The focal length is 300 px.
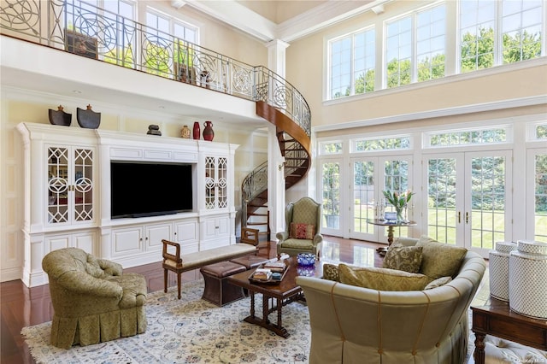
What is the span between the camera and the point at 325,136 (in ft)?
28.6

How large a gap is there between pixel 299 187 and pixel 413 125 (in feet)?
11.7

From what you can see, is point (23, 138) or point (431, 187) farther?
point (431, 187)

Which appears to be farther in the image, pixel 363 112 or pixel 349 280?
pixel 363 112

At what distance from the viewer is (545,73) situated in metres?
5.43

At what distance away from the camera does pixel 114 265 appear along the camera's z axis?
3.72m

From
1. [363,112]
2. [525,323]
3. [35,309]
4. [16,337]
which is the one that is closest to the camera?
[525,323]

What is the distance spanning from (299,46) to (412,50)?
3451 millimetres

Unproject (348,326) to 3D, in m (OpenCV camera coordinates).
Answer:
(0.50, 0.98, 2.01)

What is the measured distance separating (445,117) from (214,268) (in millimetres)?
5883

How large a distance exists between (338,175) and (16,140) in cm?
703

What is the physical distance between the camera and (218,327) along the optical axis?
324 cm

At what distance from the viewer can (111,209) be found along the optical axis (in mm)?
5348

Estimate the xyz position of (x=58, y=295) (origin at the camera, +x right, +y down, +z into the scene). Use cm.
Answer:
(-201, 106, 280)

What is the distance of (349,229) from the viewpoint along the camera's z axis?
26.9 feet

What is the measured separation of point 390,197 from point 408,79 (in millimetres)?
2924

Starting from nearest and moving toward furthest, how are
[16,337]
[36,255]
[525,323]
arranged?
[525,323] < [16,337] < [36,255]

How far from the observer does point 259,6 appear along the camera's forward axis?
25.6ft

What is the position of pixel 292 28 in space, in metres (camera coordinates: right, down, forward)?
(0.49, -3.90, 7.59)

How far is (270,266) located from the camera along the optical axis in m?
3.61

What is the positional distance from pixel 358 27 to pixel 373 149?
3289 mm

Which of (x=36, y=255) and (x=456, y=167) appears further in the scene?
(x=456, y=167)

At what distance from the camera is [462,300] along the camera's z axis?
1.98m
